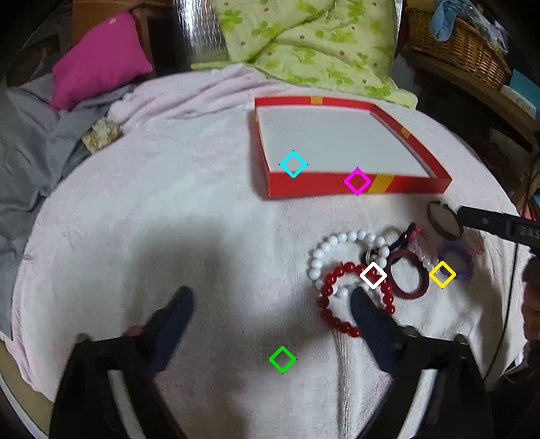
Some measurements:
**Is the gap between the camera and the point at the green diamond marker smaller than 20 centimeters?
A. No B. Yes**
B.

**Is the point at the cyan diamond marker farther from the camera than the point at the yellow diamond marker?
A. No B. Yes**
B.

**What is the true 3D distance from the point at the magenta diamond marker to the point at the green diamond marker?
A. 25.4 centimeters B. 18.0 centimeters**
B.

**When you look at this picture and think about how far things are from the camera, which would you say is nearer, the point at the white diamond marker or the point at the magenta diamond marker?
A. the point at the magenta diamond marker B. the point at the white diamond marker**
B.

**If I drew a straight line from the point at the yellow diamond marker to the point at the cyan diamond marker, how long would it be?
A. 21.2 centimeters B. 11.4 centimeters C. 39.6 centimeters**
A.

